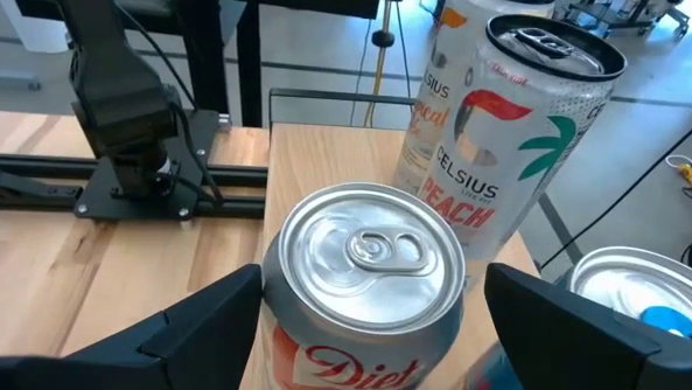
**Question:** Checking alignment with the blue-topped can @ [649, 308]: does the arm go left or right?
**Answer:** right

